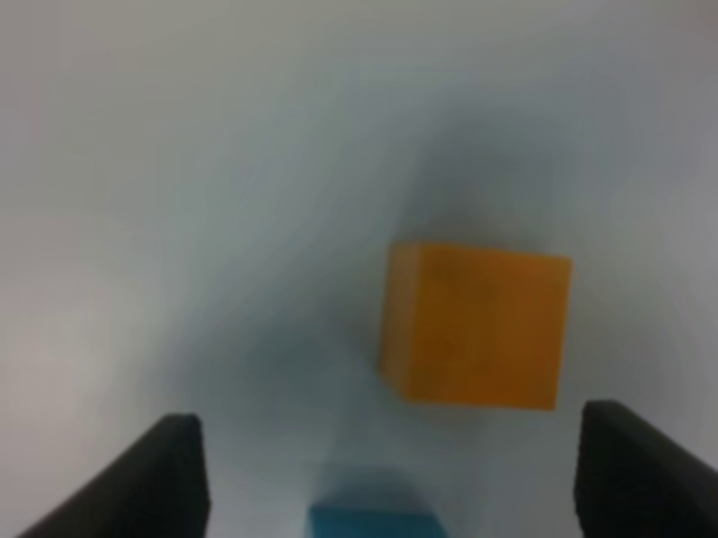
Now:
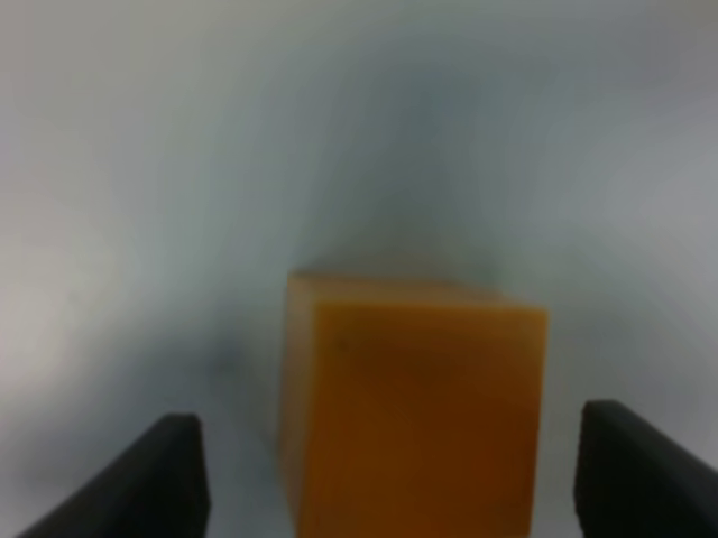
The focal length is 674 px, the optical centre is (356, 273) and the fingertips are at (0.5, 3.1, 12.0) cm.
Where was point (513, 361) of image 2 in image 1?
[546, 290]
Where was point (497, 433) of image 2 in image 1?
[535, 334]
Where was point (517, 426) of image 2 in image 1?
[548, 331]
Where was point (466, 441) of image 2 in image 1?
[514, 337]
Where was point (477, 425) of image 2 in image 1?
[522, 328]
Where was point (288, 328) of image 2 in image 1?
[390, 279]
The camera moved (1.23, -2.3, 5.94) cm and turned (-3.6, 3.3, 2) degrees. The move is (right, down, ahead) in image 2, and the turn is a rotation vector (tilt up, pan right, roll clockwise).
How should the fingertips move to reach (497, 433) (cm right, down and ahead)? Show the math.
In image 1: (535, 334)
Lens distortion: small
Without the rotation = (535, 334) rotated by (3.6, -3.3, -2) degrees = (495, 285)
Parallax in y = 285 − 433 = -148 px
Pixels from centre = 285 − 273 = 12 px
Depth = (focal length × move down − pixels from centre × move ahead) / parallax = (674 × (-2.3) − 12 × 5.94) / (-148) = (-1550.2 − 71.28) / (-148) = -1621.48 / (-148) = 11.0 cm
Right of the camera = (x − centre x) × depth / focal length = (497 − 356) × 11.0 / 674 = 2.3 cm
Down from the camera = (y − centre y) × depth / focal length = (433 − 273) × 11.0 / 674 = 2.6 cm
Offset = (right, down, depth) − fingertips = (2.3, 2.6, 11.0) − (0.5, 3.1, 12.0) = (1.8, -0.5, -1.0) cm
Between the fingers? yes
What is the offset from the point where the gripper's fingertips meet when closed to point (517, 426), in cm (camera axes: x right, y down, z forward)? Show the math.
In image 1: (548, 331)
Lens distortion: small
Without the rotation = (548, 331) rotated by (3.6, -3.3, -2) degrees = (507, 282)
Parallax in y = 282 − 426 = -144 px
Pixels from centre = 282 − 273 = 9 px
Depth = (focal length × move down − pixels from centre × move ahead) / parallax = (674 × (-2.3) − 9 × 5.94) / (-144) = (-1550.2 − 53.46) / (-144) = -1603.66 / (-144) = 11.1 cm
Right of the camera = (x − centre x) × depth / focal length = (517 − 356) × 11.1 / 674 = 2.7 cm
Down from the camera = (y − centre y) × depth / focal length = (426 − 273) × 11.1 / 674 = 2.5 cm
Offset = (right, down, depth) − fingertips = (2.7, 2.5, 11.1) − (0.5, 3.1, 12.0) = (2.2, -0.6, -0.9) cm
Between the fingers? maybe
